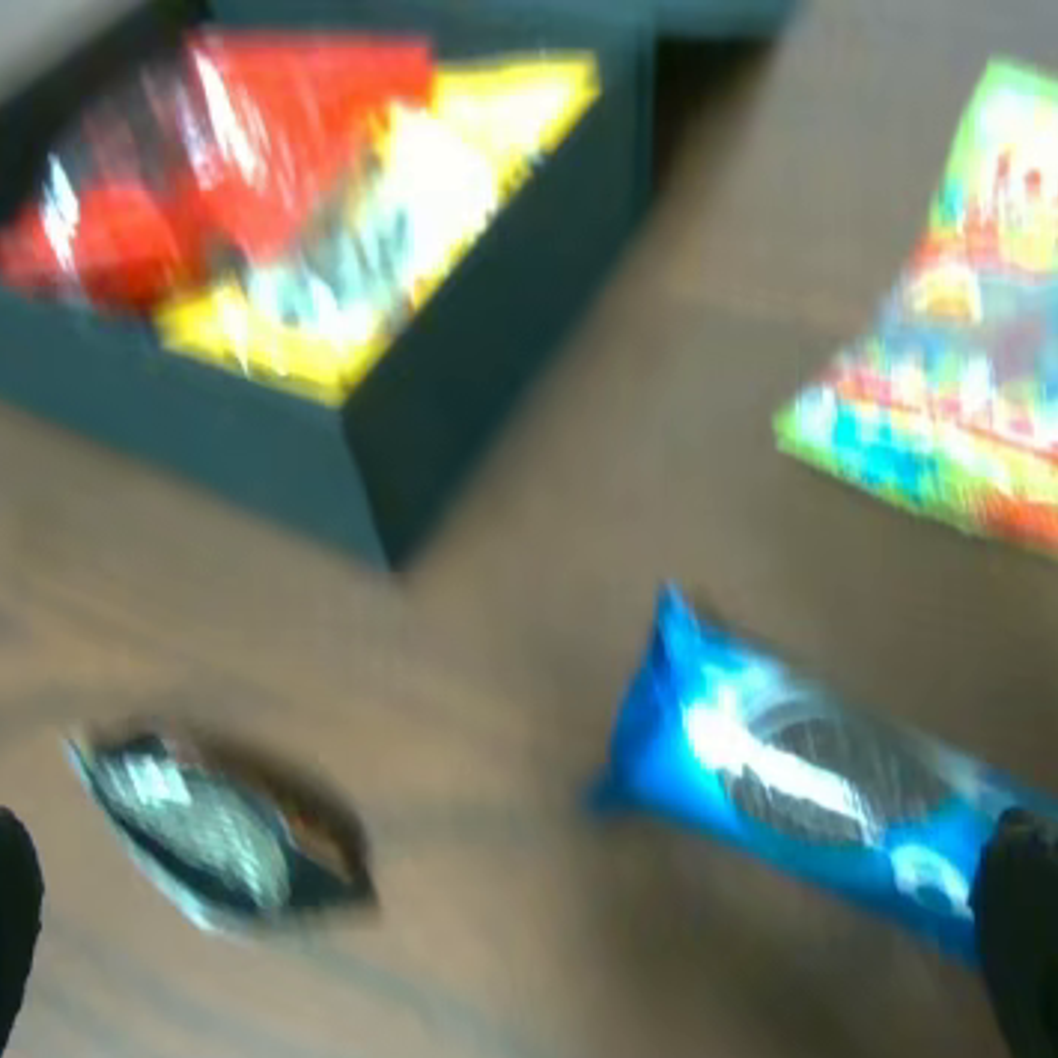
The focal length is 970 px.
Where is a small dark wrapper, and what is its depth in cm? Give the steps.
Location: (242, 835)
Edge pixels: (114, 827), (362, 827)
Size in the image = 362 - 114 = 248 px
True size: about 6.0 cm
Distance from the camera = focal length * true size / size in the image = 970 * 6.0 / 248 = 23.5 cm
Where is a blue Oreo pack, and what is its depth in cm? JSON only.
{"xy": [791, 776], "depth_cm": 20.1}
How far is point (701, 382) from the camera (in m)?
0.33
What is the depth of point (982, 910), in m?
0.10
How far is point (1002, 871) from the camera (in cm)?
9.1
